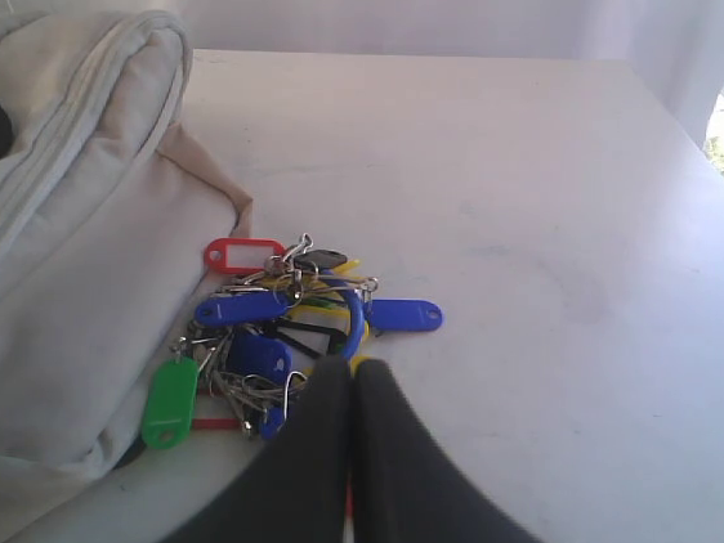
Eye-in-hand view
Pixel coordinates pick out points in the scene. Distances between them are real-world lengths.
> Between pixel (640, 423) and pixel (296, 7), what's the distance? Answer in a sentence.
My estimate is 0.567 m.
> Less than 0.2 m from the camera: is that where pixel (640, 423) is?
Nope
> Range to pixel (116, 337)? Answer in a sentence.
I'd say 0.283 m.
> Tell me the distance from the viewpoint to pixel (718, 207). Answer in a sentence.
It's 0.470 m away.
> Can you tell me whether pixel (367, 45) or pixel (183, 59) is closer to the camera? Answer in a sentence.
Pixel (183, 59) sits closer.
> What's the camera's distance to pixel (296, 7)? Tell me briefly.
0.695 m.
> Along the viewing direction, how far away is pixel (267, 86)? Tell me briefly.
Roughly 0.627 m.
